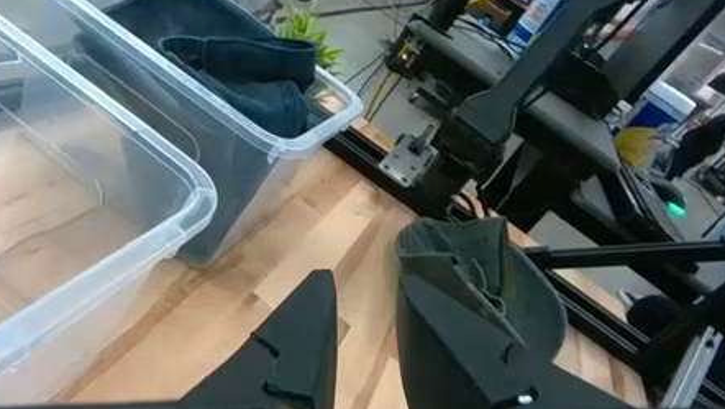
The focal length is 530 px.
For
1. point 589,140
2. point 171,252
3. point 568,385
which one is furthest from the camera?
point 589,140

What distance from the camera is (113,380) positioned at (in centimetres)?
34.6

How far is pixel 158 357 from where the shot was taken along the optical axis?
0.375 m

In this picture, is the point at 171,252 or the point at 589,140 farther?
the point at 589,140

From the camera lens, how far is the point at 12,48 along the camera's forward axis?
291mm

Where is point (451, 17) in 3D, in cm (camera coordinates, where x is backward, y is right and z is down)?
(-98.1, 16.1, -34.1)

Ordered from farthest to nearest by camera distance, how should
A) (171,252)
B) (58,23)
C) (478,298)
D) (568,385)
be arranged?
(478,298), (58,23), (171,252), (568,385)

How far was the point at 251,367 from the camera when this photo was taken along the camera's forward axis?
0.217 feet

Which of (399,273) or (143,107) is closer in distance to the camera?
(143,107)

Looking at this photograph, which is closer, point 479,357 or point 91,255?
point 479,357

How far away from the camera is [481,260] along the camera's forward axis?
0.669 meters

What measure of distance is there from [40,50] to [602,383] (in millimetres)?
661

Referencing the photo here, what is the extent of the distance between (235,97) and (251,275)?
0.163 meters

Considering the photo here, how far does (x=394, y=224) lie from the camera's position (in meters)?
0.711

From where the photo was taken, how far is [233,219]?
1.370ft

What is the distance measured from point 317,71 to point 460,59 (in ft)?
1.733

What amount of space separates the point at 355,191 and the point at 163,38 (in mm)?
344

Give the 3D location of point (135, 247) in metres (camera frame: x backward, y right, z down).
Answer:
(-0.219, -0.097, 0.018)

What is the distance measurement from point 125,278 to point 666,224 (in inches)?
38.07

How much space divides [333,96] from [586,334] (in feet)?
1.534

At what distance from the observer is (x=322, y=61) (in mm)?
592

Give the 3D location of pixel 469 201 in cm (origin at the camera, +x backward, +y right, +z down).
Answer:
(-80.0, 15.7, -0.5)

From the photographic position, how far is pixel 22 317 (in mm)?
170
